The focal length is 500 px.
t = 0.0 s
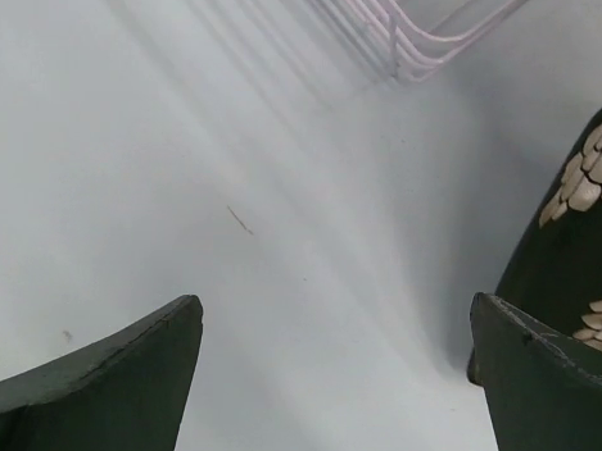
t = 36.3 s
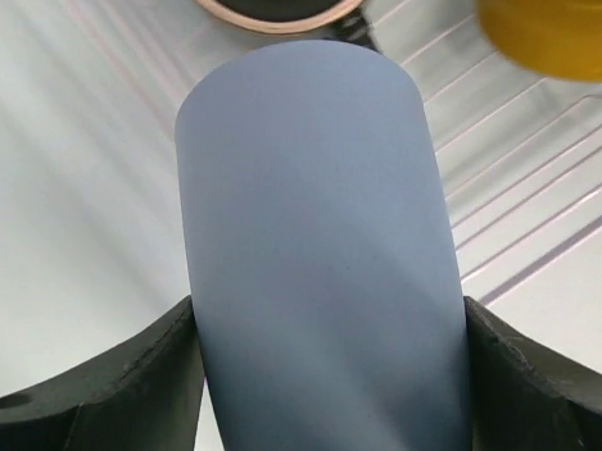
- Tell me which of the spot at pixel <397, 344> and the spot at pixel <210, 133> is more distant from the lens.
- the spot at pixel <210, 133>
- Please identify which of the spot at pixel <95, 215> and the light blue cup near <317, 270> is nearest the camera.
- the light blue cup near <317, 270>
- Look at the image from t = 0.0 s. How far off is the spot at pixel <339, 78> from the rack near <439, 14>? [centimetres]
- 8.1cm
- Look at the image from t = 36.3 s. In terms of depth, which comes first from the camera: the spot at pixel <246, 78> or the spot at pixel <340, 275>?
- the spot at pixel <340, 275>
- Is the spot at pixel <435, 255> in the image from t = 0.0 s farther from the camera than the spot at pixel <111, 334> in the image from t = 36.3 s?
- no
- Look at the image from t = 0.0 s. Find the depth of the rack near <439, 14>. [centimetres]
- 33.9cm
